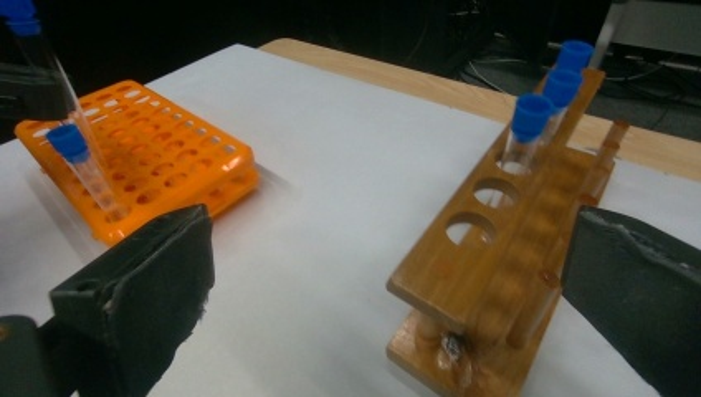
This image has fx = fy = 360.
Input: Tell me whether the spot at pixel [415, 55] is closer to the camera than the spot at pixel [539, 341]. (yes/no)
Output: no
Input: Compute the depth of the spot at pixel [104, 212] in camera coordinates.
Output: 24.8 cm
Input: Out of the spot at pixel [483, 138] and the spot at pixel [133, 28], which one is the farther away?
Output: the spot at pixel [133, 28]
Input: whether the spot at pixel [458, 153] is farther from the viewer than the spot at pixel [506, 81]
(yes/no)
Output: no
Input: Please estimate how far the spot at pixel [415, 55] lies from the spot at pixel [458, 153].
Output: 134.6 cm
Input: How much distance lies between the spot at pixel [506, 81] and the spot at pixel [104, 212], point to point?
Output: 180.5 cm
